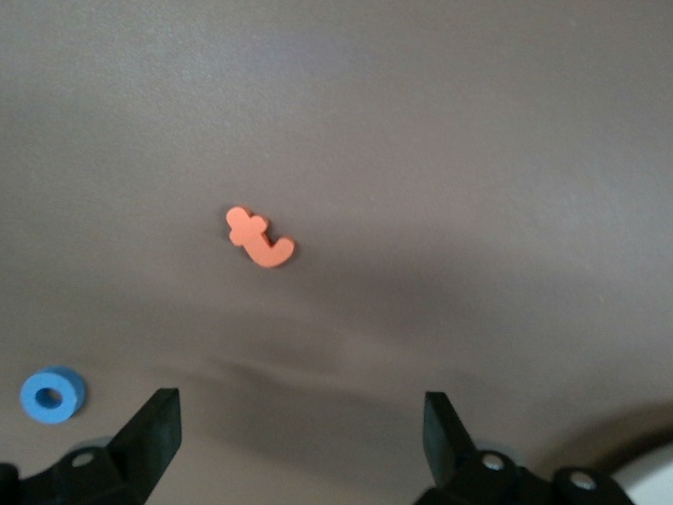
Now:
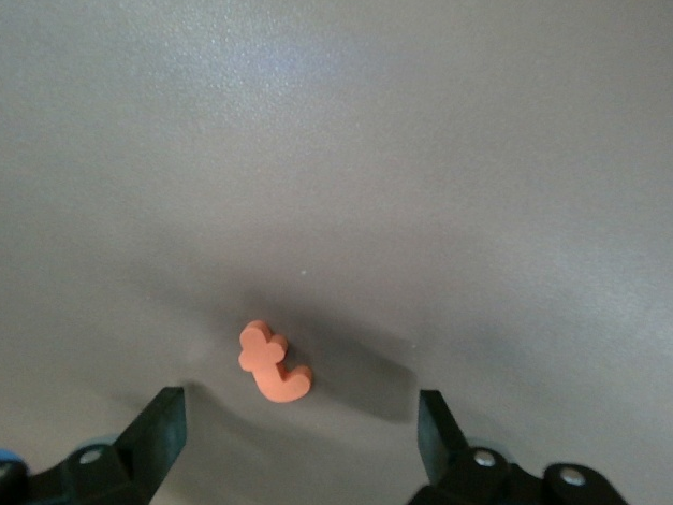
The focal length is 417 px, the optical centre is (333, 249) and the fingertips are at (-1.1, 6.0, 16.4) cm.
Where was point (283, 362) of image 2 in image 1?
[266, 233]
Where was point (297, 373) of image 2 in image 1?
[281, 239]
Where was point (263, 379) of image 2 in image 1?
[252, 248]
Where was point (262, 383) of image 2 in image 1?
[251, 251]
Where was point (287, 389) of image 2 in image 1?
[273, 253]
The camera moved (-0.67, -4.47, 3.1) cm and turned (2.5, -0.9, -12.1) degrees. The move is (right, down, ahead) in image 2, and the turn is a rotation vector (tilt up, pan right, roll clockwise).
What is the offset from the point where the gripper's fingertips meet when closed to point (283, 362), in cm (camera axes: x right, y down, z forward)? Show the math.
In image 1: (266, 233)
Lens distortion: small
With the camera's turn undone = (266, 233) rotated by (-2.5, 0.9, 12.1) degrees = (276, 238)
Shift in y = 238 - 362 = -124 px
Pixels from centre = 238 - 249 = -11 px
Depth = (focal length · move down - pixels from centre · move ahead) / shift = (417 · (-4.47) - (-11) · 3.1) / (-124) = (-1863.99 - (-34.1)) / (-124) = -1829.89 / (-124) = 14.8 cm
Right of the camera = (x - centre x) · depth / focal length = (283 - 333) · 14.8 / 417 = -1.8 cm
Down from the camera = (y - centre y) · depth / focal length = (362 - 249) · 14.8 / 417 = 4.0 cm
Offset = (right, down, depth) - fingertips = (-1.8, 4.0, 14.8) - (-1.1, 6.0, 16.4) = (-0.7, -2.0, -1.6) cm
Between the fingers? no
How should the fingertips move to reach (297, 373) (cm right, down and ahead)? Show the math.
In image 1: (281, 239)
Lens distortion: small
With the camera's turn undone = (281, 239) rotated by (-2.5, 0.9, 12.1) degrees = (289, 247)
Shift in y = 247 - 373 = -126 px
Pixels from centre = 247 - 249 = -2 px
Depth = (focal length · move down - pixels from centre · move ahead) / shift = (417 · (-4.47) - (-2) · 3.1) / (-126) = (-1863.99 - (-6.2)) / (-126) = -1857.79 / (-126) = 14.7 cm
Right of the camera = (x - centre x) · depth / focal length = (297 - 333) · 14.7 / 417 = -1.3 cm
Down from the camera = (y - centre y) · depth / focal length = (373 - 249) · 14.7 / 417 = 4.4 cm
Offset = (right, down, depth) - fingertips = (-1.3, 4.4, 14.7) - (-1.1, 6.0, 16.4) = (-0.2, -1.6, -1.7) cm
Between the fingers? maybe
